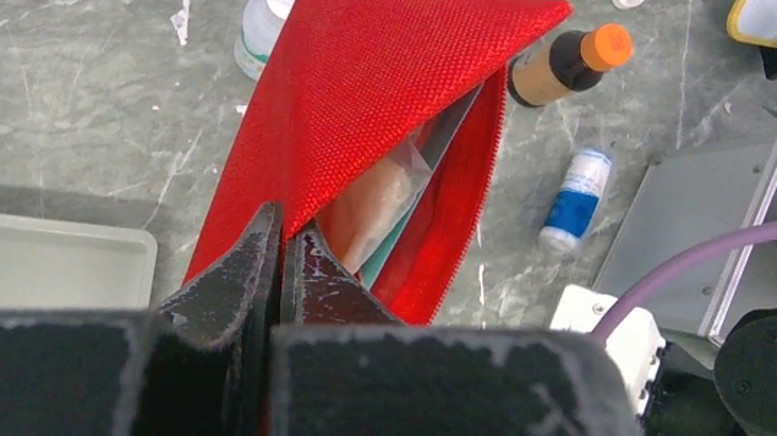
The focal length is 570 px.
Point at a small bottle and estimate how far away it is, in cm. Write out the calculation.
Position in the image: (576, 59)
Endpoints: (559, 35), (579, 91)
Apparent span = sqrt((579 - 559)^2 + (91 - 35)^2) = 59 px
Actual span: about 4.2 cm
Depth = focal length * actual span / apparent span = 570 * 4.2 / 59 = 40.6 cm
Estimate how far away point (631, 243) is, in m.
0.44
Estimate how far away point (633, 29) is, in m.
0.50
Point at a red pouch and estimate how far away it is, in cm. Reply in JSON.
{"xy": [380, 45], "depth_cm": 14.5}
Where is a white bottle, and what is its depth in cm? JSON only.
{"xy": [267, 9], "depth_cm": 32.7}
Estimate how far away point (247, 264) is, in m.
0.10
